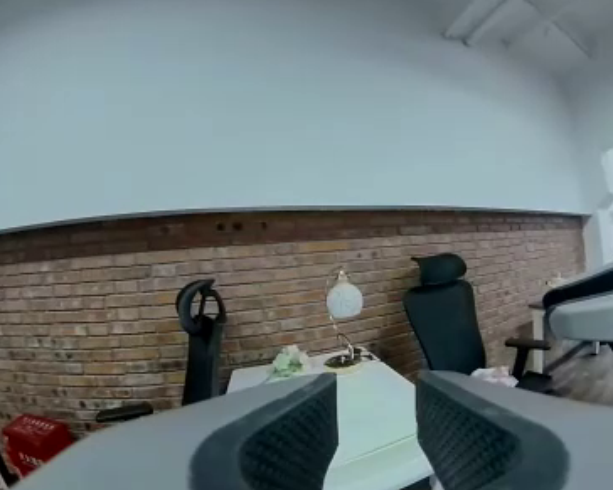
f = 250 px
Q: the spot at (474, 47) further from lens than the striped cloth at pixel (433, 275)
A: Striped cloth not visible.
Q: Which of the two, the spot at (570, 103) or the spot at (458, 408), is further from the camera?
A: spot at (570, 103)
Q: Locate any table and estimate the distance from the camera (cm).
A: (384, 425), 48.7 cm
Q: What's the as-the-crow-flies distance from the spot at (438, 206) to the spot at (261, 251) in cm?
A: 91.5
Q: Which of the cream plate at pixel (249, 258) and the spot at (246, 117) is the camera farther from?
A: No cream plate visible.
